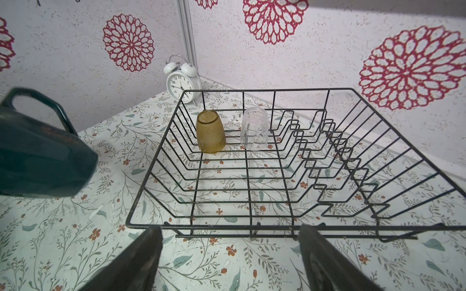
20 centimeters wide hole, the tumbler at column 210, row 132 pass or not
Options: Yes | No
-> Yes
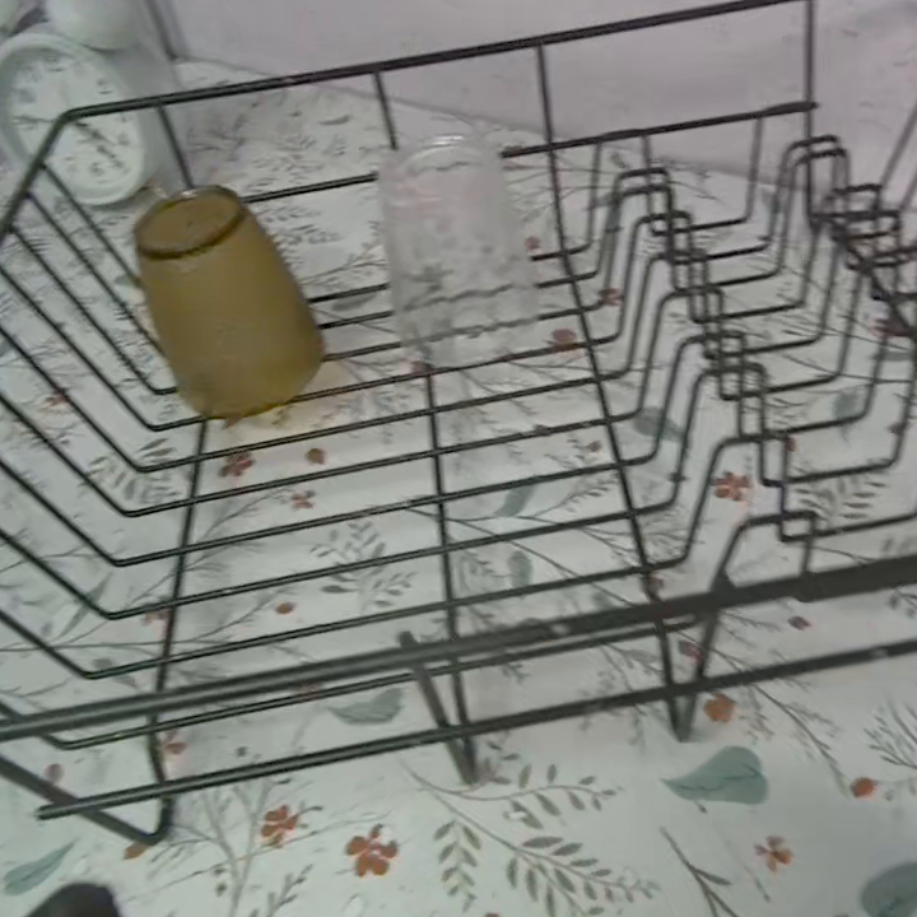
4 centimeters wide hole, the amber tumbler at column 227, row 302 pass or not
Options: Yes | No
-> No
